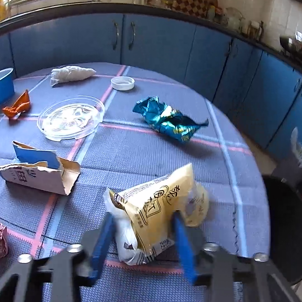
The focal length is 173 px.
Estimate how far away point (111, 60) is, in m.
0.524
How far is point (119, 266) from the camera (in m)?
0.109
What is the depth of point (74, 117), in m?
0.207
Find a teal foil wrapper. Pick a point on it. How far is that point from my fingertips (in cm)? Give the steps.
Where the fingertips would meet: at (144, 219), depth: about 12.9 cm
Teal foil wrapper: at (168, 121), depth: about 18.3 cm
Forward = object depth - fingertip depth = 18.3 - 12.9 = 5.4 cm
Right of the fingertips: about 2.7 cm
Down from the fingertips: about -9.2 cm
Total distance = sqrt(forward^2 + right^2 + down^2) = sqrt(5.4^2 + 2.7^2 + (-9.2)^2) = 11.0 cm
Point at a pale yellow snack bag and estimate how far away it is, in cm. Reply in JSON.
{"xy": [159, 206], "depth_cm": 10.4}
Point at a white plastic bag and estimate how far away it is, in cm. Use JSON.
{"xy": [71, 75], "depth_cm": 26.5}
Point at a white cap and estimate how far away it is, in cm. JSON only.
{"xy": [122, 82], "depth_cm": 27.6}
